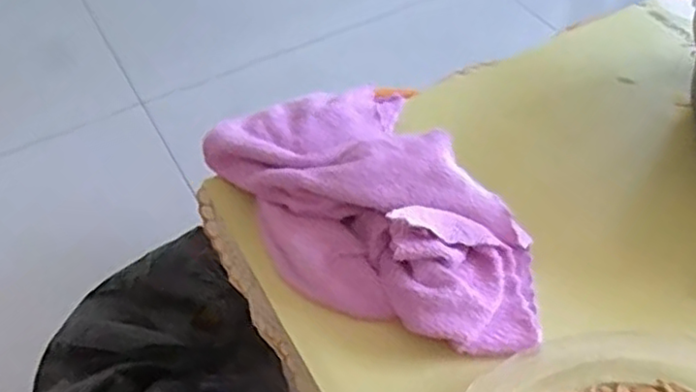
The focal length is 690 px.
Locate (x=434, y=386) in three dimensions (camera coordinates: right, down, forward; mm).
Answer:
(47, 103, 372)

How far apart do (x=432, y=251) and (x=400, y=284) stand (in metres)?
0.03

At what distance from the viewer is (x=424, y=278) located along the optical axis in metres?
0.38

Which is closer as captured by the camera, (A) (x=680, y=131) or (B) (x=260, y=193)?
(B) (x=260, y=193)

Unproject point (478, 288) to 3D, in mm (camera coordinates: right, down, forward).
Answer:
(74, 52, 390)

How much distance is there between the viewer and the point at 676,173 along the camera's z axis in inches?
18.09

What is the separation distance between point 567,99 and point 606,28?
11.1 centimetres

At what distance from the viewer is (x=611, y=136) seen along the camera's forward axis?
18.96 inches

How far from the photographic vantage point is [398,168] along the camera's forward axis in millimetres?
406

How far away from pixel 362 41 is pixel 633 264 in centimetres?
118.7

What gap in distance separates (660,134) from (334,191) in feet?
0.80

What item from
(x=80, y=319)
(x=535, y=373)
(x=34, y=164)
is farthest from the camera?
(x=34, y=164)

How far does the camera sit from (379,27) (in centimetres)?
152.6

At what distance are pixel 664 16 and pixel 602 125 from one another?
0.17 meters

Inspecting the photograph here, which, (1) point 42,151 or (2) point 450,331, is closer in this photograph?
(2) point 450,331

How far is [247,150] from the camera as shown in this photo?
0.45m

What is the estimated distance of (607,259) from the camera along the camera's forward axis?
0.42 meters

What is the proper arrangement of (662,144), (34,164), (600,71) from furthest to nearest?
(34,164) → (600,71) → (662,144)

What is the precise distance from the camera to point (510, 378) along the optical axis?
35.1 cm

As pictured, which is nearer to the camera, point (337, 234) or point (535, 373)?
point (535, 373)

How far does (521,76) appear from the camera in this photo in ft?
1.70

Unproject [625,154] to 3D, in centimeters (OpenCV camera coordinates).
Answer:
(18.9, -2.8, 47.0)

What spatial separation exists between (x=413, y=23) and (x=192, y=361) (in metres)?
1.02
